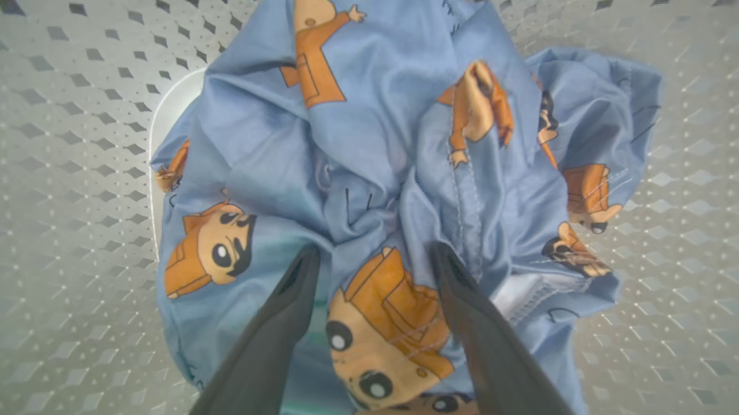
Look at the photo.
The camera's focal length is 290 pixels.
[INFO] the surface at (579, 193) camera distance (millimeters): 137
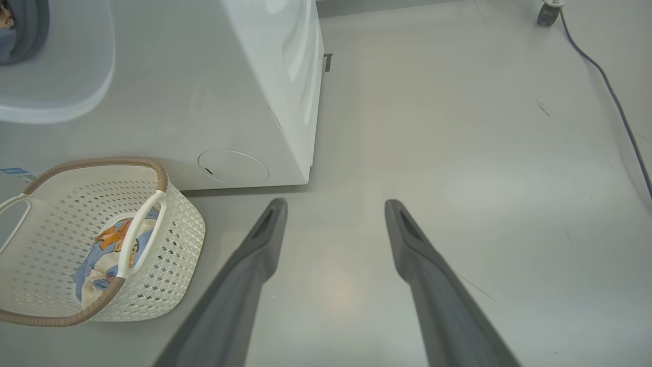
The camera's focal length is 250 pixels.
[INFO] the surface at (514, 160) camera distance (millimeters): 435
